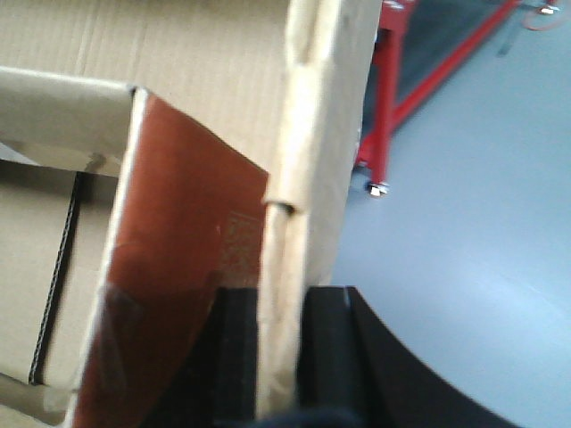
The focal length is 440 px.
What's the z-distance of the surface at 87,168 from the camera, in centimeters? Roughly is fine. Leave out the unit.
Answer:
24
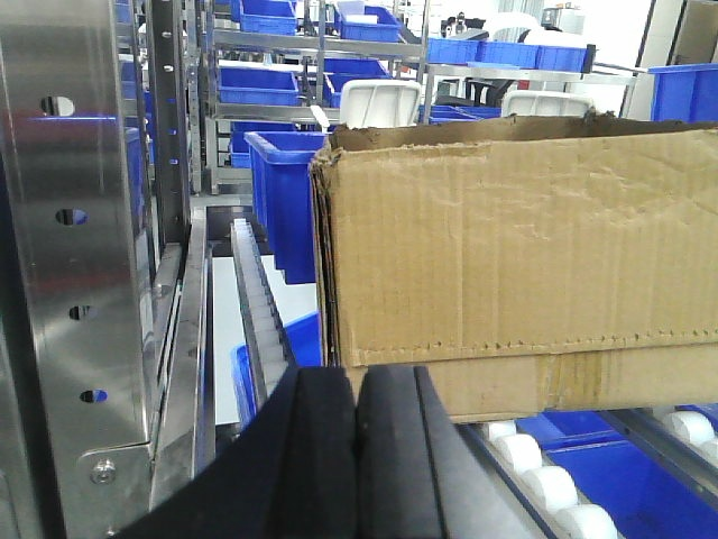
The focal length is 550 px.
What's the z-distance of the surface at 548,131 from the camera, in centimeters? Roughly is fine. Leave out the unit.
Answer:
63
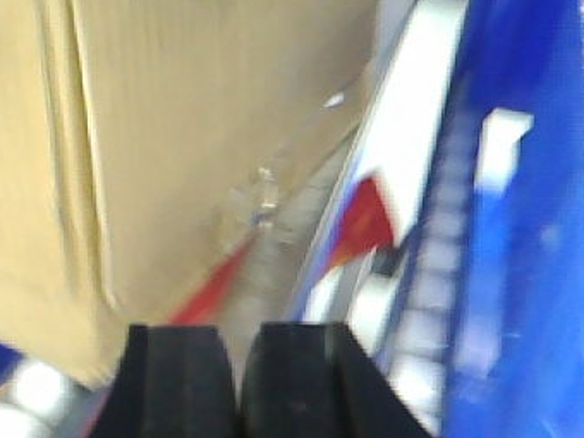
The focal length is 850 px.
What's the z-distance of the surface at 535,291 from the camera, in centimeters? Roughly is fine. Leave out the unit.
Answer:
41
